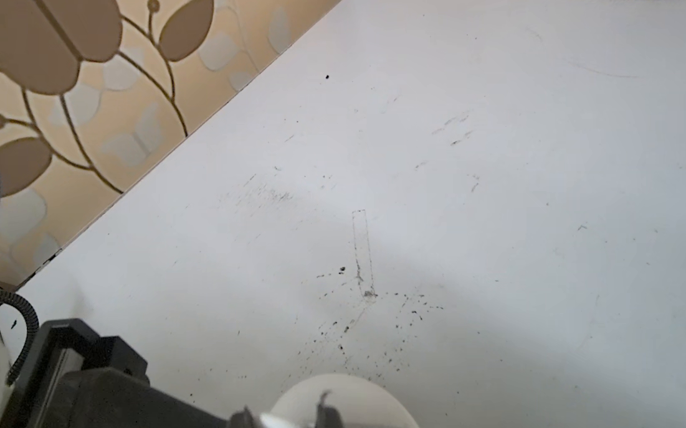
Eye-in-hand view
measured depth of the point at [61, 422] - 12.0 cm
the point at [486, 382] depth estimate - 28.6 cm
farther one between the point at [471, 414] and the point at [91, 423] - The point at [471, 414]
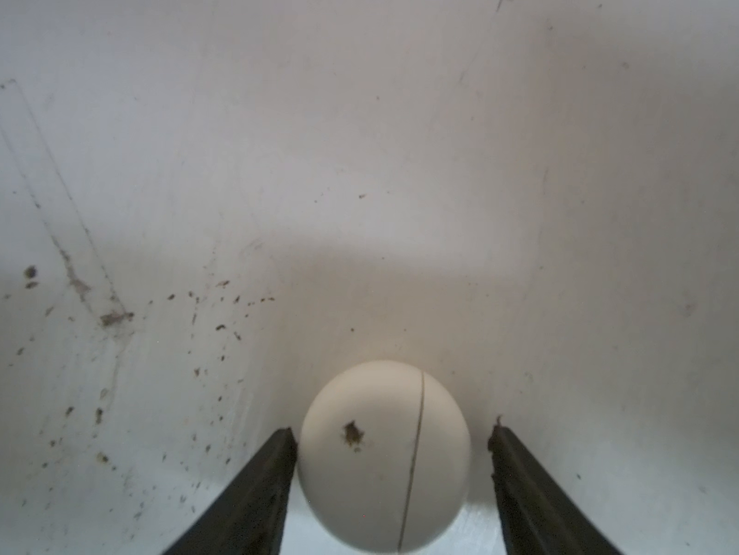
measured depth of the point at [484, 82] - 9.4 cm
the point at [720, 211] depth estimate - 8.8 cm
